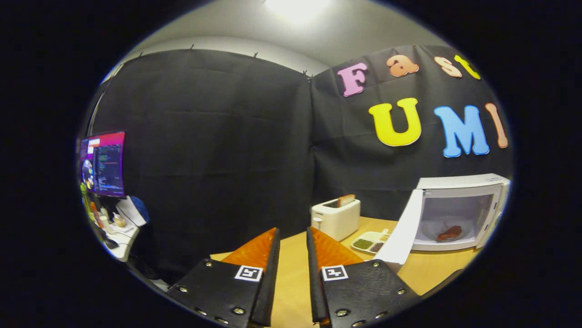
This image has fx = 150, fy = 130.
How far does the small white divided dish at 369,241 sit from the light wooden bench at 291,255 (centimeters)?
about 28.5 cm
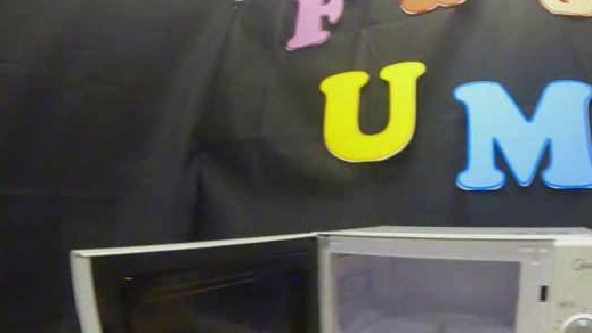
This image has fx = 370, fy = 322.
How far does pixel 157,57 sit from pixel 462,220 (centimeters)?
about 113.9 cm
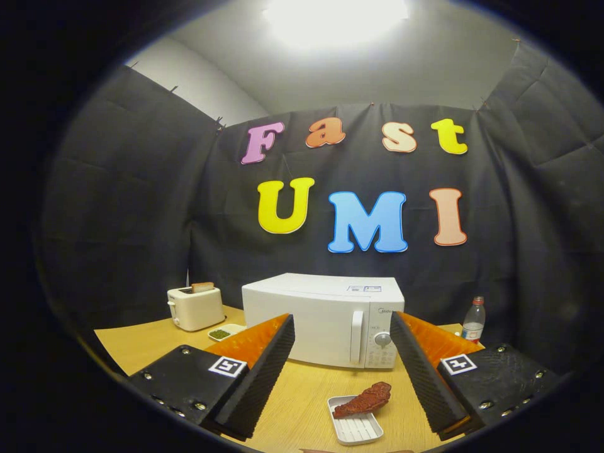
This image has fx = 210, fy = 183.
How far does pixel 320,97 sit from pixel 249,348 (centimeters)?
about 294.3 cm
